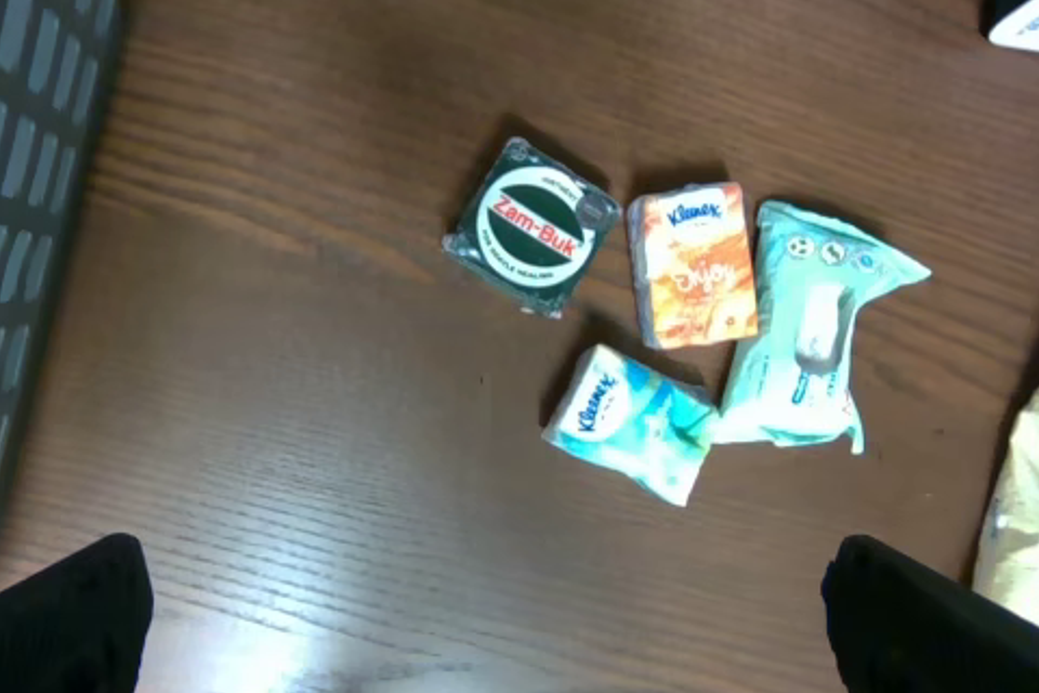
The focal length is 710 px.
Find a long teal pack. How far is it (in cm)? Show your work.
Position in the image: (830, 267)
Edges: (802, 444), (848, 223)
Size in pixels = √((848 − 802)² + (444 − 223)²) = 226 px
Real size ≈ 11.0 cm
Depth = focal length × real size / size in pixels = 710 × 11.0 / 226 = 34.6 cm
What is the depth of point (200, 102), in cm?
32.6
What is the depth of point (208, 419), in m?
0.329
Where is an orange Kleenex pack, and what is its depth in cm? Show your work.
Position in the image: (689, 241)
Edges: (682, 190), (701, 342)
Size in pixels = √((701 − 682)² + (342 − 190)²) = 153 px
Real size ≈ 7.2 cm
Depth = focal length × real size / size in pixels = 710 × 7.2 / 153 = 33.4 cm
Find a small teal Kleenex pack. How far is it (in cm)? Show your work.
Position in the image: (633, 419)
Edges: (570, 390), (704, 456)
Size in pixels = √((704 − 570)² + (456 − 390)²) = 149 px
Real size ≈ 7.2 cm
Depth = focal length × real size / size in pixels = 710 × 7.2 / 149 = 34.3 cm
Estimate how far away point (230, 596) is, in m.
0.331
